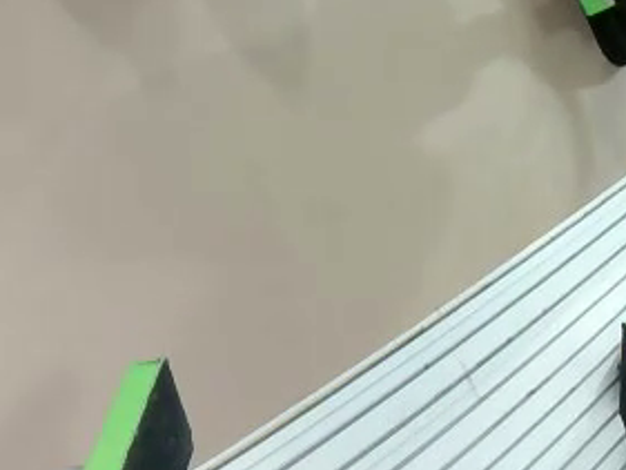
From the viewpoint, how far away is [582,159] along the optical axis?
2.210ft

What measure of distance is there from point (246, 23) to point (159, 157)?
0.112 metres

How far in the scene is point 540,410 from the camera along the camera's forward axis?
78.8cm

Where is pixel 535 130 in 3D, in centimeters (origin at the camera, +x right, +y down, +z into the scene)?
(18.3, -8.5, 64.7)

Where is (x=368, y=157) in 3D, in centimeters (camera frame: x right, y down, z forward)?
(3.8, -5.3, 55.3)

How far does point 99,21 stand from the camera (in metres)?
0.462

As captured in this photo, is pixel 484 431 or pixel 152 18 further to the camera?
pixel 484 431

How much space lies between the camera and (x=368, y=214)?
0.545m

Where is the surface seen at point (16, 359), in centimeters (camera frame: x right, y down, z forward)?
(-15.8, 6.9, 41.2)

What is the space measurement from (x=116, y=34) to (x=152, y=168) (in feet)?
0.274

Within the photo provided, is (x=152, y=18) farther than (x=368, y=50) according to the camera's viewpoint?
No

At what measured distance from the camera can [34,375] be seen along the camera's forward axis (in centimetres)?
41.6

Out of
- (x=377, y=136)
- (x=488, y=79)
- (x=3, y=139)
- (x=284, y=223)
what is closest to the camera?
(x=3, y=139)

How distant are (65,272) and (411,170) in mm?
257

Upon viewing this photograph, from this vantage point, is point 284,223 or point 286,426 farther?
point 286,426

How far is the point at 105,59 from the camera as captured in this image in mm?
461

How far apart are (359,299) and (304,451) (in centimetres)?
18.1

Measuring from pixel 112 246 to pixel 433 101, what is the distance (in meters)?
0.270

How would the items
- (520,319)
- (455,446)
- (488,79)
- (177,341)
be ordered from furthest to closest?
(520,319) > (455,446) > (488,79) > (177,341)

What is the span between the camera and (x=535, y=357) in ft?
2.606

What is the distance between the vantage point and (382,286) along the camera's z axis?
1.781 ft

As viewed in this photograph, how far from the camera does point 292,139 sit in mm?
522

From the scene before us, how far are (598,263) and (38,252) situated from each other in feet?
2.104
